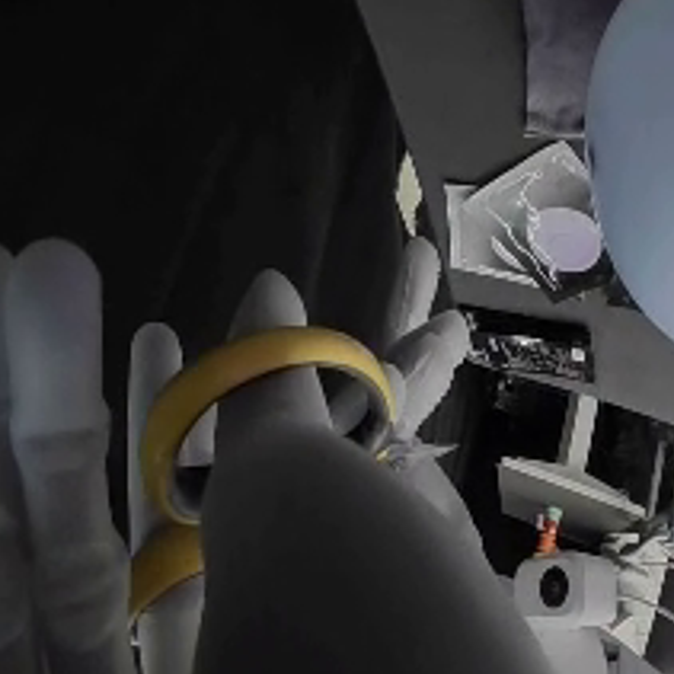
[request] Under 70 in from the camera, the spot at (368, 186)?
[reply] yes
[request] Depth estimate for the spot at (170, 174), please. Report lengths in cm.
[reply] 54.2 cm from the camera.
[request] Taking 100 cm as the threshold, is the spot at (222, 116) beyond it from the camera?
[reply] no
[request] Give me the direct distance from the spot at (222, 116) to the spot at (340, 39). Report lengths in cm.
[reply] approx 39.3 cm
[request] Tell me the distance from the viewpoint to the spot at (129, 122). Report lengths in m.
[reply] About 0.475 m from the camera.
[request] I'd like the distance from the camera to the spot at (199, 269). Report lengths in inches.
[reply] Looks like 23.9 in.
